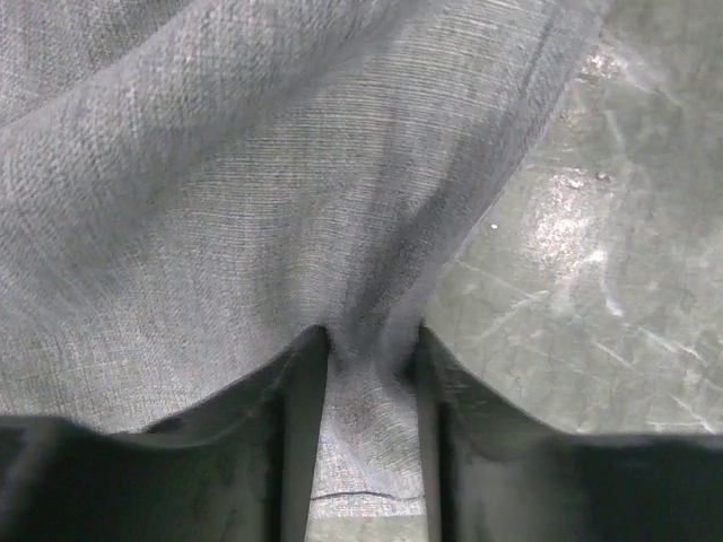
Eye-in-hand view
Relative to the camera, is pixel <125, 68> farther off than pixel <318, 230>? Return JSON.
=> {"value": false}
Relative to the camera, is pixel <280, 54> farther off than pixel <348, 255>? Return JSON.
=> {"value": false}
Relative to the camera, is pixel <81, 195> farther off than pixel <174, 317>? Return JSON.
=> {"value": false}
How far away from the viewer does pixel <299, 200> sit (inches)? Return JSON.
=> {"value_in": 5.1}
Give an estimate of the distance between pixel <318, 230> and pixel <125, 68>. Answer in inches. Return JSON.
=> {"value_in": 2.3}
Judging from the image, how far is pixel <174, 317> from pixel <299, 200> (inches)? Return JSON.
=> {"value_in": 2.1}
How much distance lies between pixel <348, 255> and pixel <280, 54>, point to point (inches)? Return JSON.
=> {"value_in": 2.1}
